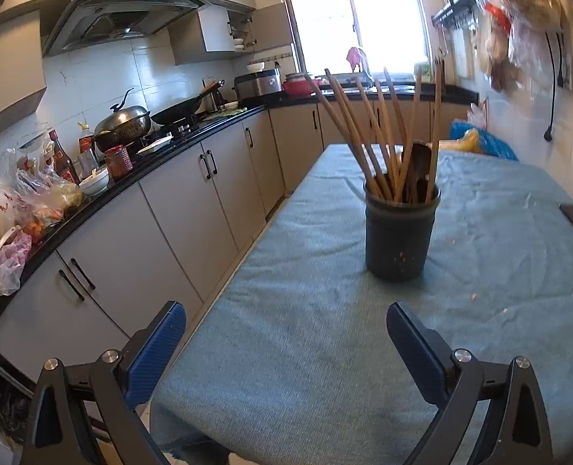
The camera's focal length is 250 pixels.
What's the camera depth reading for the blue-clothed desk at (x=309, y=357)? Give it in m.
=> 0.204 meters
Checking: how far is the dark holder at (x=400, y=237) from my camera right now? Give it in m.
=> 0.220 meters
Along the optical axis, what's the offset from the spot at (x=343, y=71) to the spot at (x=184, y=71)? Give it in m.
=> -0.360 meters
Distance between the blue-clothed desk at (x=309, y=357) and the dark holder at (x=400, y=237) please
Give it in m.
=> 0.142 meters
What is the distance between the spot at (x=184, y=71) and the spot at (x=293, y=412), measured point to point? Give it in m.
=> 2.036 meters
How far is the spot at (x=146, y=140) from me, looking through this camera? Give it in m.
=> 0.971 meters
